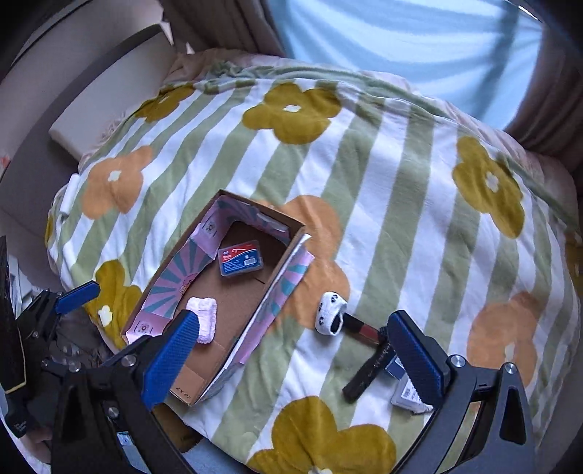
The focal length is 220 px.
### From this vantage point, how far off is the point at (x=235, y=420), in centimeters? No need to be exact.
29cm.

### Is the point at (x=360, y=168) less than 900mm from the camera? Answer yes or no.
Yes.

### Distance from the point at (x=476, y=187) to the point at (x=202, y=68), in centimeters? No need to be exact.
110cm.

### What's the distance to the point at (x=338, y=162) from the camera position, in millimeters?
445mm.

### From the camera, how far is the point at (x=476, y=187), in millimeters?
368mm.

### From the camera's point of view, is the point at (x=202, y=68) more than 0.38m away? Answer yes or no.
Yes.

